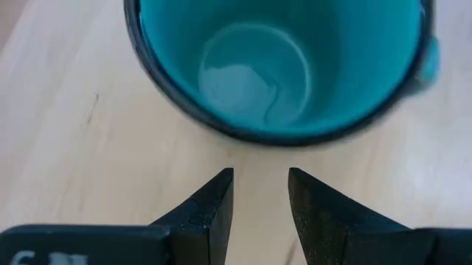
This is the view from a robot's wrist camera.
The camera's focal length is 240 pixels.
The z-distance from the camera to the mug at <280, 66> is 0.171 meters.
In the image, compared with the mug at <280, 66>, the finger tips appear lower.
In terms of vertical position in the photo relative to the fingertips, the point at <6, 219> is further down.
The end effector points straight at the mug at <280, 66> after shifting 0.020 meters right and 0.043 meters up.
